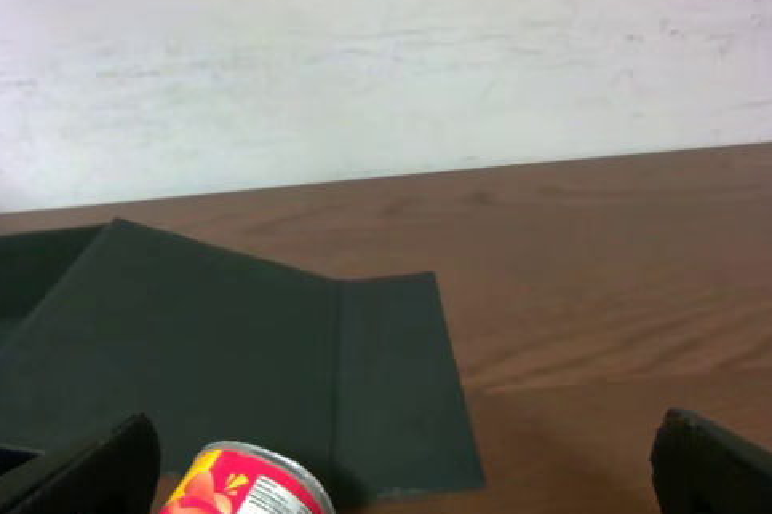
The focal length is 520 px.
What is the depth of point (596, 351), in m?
0.338
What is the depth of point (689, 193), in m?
0.514
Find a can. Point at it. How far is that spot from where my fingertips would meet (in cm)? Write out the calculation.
Where the fingertips would meet: at (397, 451), depth ≈ 9.5 cm
Can: at (248, 503), depth ≈ 19.1 cm
Ahead = object depth - fingertip depth = 19.1 - 9.5 = 9.6 cm
Right of the fingertips ≈ -5.5 cm
Down from the fingertips ≈ 5.5 cm
Distance = √(ahead² + right² + down²) = √(9.6² + (-5.5)² + 5.5²) = 12.4 cm
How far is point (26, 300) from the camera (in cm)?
41.3
